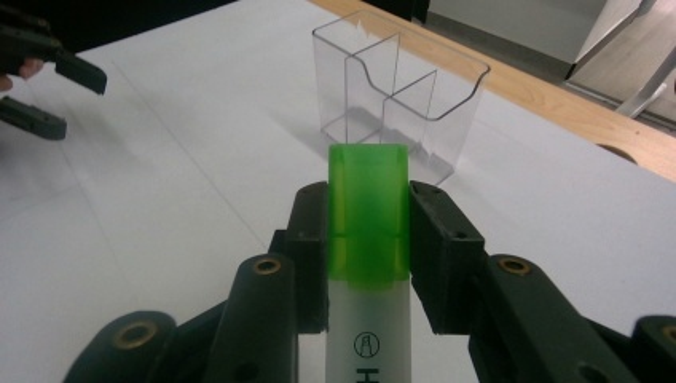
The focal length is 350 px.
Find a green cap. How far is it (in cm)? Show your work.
Position in the image: (367, 166)
Opposite edges: (369, 146), (369, 288)
Span in the image = 288 − 146 = 142 px
True span ≈ 3.5 cm
Distance = focal length × true span ÷ span in the image = 350 × 3.5 ÷ 142 = 8.6 cm
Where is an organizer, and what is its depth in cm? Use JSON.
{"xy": [391, 106], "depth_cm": 24.1}
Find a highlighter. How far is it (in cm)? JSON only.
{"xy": [369, 286], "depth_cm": 8.0}
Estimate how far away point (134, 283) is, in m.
0.248
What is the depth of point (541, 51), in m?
1.536
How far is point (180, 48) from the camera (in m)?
0.464
